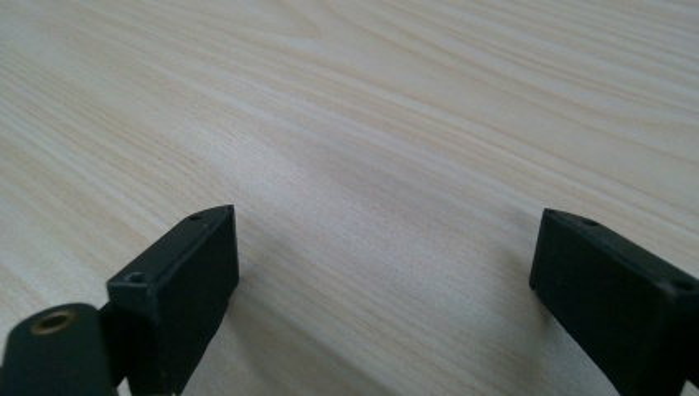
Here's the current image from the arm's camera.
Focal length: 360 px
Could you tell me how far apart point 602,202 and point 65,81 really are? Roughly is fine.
About 8in.
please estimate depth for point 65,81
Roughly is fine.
About 6in.
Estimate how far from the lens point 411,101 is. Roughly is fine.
About 5in.
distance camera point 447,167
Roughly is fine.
About 5in.
